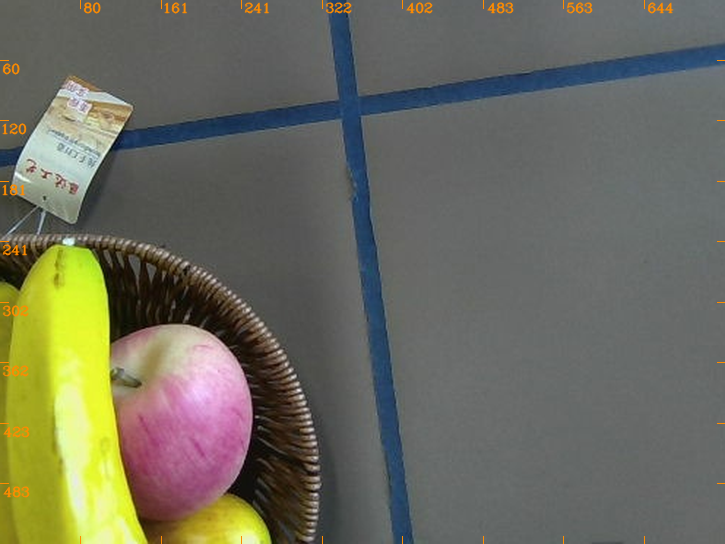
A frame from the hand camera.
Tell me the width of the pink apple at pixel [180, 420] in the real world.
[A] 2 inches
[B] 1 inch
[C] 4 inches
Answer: [A]
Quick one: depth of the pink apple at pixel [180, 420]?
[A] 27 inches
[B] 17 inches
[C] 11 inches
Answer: [C]
